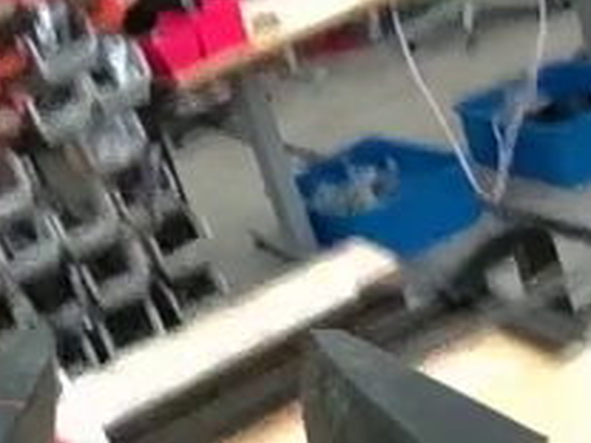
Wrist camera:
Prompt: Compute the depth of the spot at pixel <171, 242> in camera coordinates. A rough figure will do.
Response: 2.36 m

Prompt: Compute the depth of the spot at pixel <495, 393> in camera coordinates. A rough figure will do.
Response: 0.62 m

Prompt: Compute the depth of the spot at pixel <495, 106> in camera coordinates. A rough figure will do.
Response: 3.08 m

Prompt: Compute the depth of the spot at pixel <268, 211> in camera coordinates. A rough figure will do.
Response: 3.27 m

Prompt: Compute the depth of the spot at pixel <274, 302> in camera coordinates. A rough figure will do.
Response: 0.80 m

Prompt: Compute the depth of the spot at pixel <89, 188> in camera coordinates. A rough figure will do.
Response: 2.23 m

